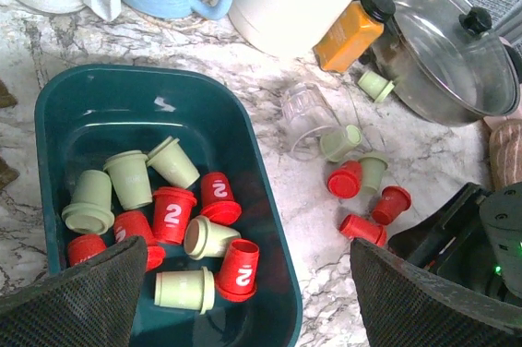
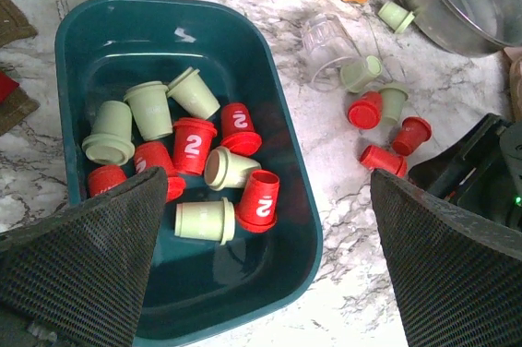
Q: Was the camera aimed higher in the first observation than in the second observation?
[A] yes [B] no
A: A
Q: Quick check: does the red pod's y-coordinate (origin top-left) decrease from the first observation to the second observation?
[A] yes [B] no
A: A
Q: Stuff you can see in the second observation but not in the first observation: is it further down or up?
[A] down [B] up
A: A
